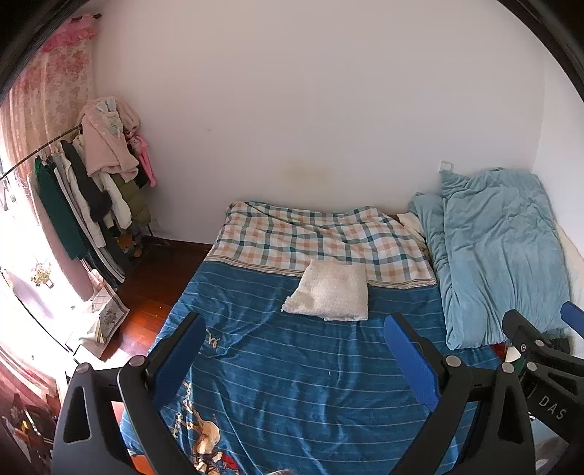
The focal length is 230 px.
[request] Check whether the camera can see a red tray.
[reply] no
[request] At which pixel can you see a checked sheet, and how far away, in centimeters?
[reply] (321, 238), 111.2 centimetres
